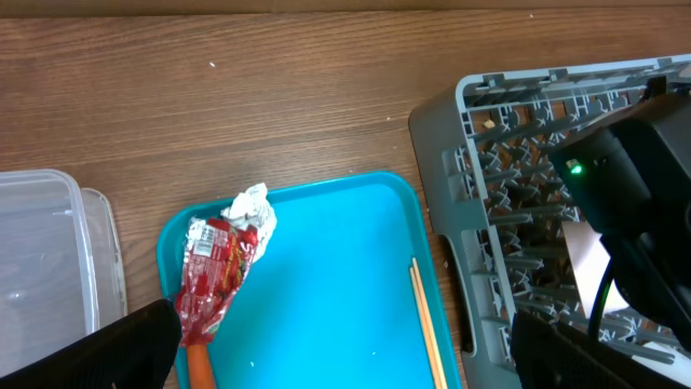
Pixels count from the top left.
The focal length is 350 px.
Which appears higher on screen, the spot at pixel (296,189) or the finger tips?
The spot at pixel (296,189).
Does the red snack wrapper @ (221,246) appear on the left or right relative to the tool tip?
Left.
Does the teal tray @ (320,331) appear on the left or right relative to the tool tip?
Left.
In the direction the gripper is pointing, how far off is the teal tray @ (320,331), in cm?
Roughly 22.4 cm.
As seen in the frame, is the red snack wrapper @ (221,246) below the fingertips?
No.
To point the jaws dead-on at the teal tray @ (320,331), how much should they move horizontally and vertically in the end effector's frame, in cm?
Left: 3.1 cm, down: 24.7 cm.
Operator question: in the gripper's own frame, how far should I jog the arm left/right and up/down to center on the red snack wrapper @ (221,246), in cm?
Left: 12.8 cm, down: 13.3 cm.
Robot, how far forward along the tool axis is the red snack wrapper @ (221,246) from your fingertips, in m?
Roughly 0.227 m.
